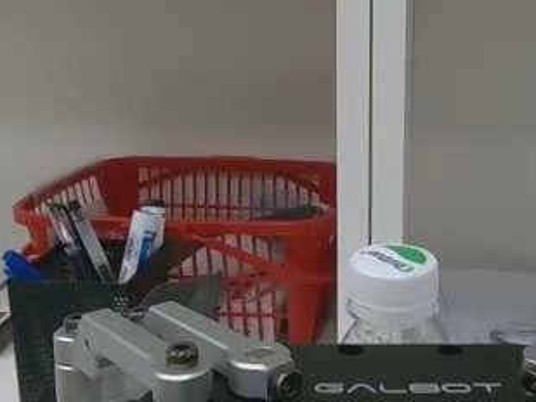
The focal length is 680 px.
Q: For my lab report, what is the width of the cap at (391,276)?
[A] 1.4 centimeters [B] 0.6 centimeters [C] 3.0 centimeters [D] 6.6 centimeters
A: [C] 3.0 centimeters
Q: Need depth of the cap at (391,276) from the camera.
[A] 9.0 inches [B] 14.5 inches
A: [A] 9.0 inches
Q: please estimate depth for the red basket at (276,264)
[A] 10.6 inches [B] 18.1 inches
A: [B] 18.1 inches
